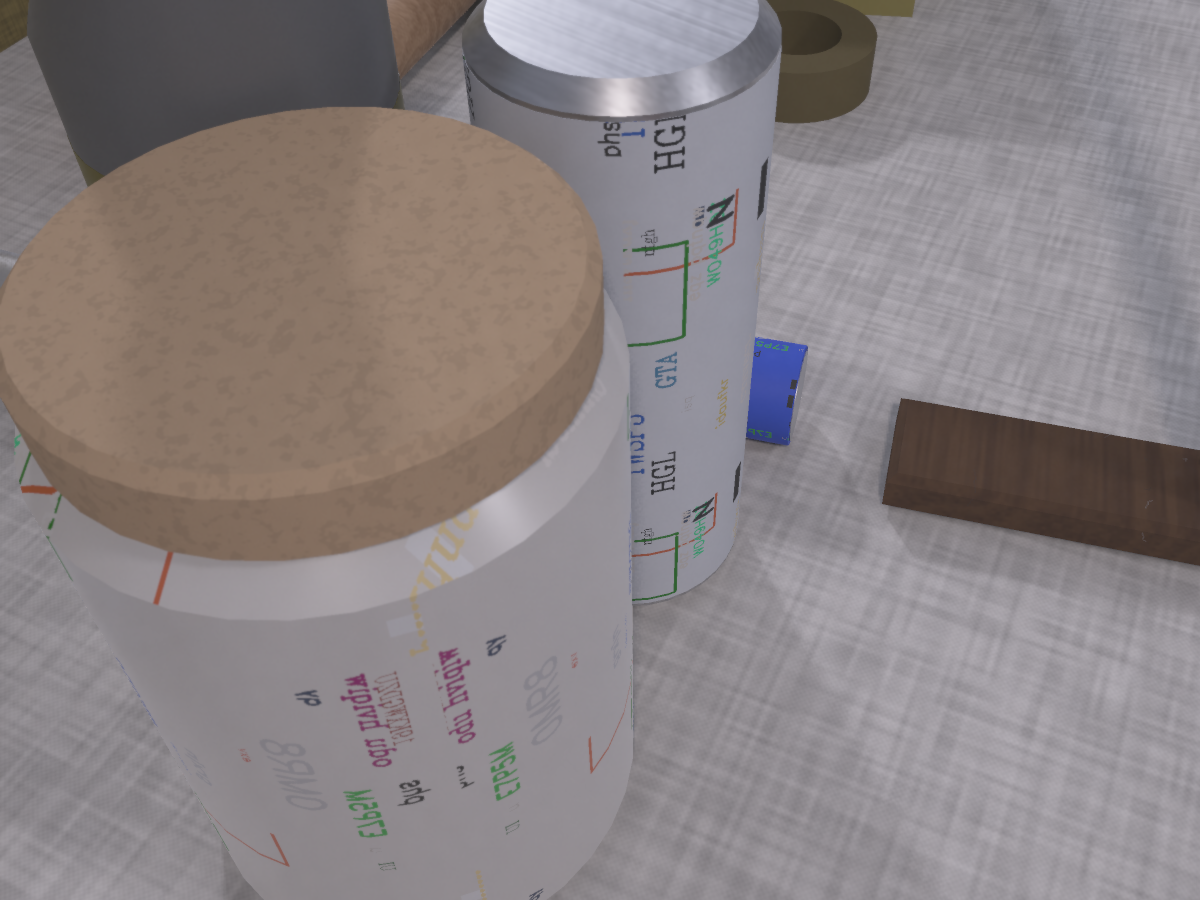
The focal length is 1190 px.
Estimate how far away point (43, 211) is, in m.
0.390
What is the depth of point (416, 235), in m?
0.160
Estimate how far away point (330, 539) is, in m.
0.138
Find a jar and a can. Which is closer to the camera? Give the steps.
Jar: at (346, 492), depth ≈ 13.3 cm
Can: at (664, 223), depth ≈ 19.5 cm
Compare the depths: 13.3 < 19.5
Closer: jar
